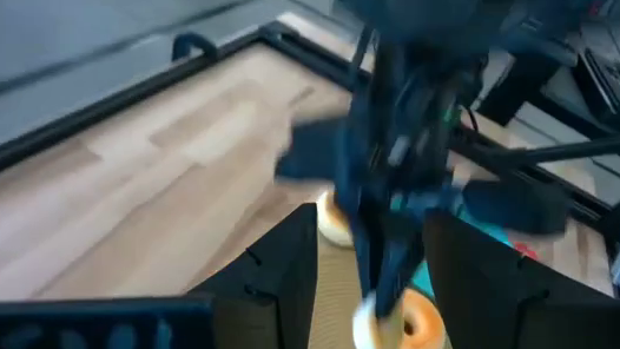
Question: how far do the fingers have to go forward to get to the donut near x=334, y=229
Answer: 0.301 metres

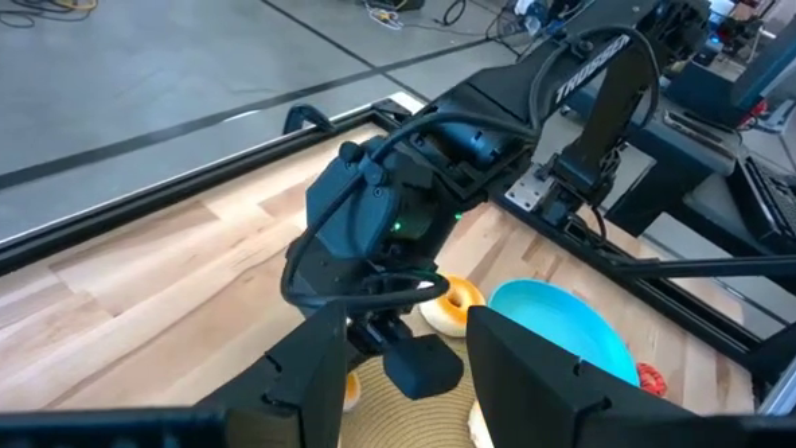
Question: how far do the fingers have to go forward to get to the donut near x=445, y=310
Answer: 0.346 metres

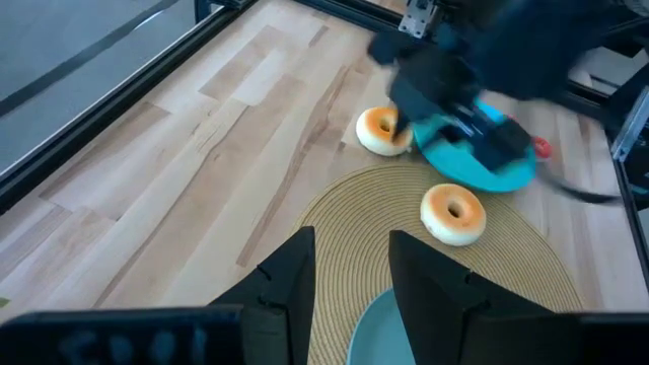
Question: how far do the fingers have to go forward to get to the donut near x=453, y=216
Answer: 0.286 metres

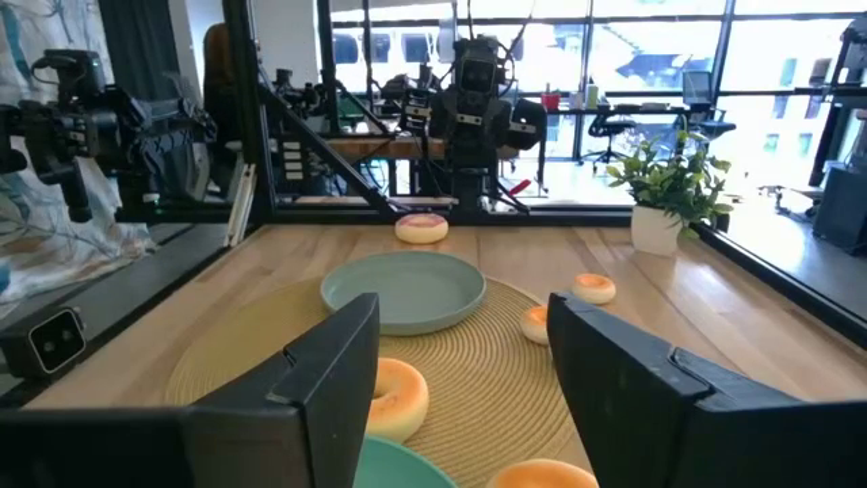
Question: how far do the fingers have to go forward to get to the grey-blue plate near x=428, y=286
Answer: 0.377 metres

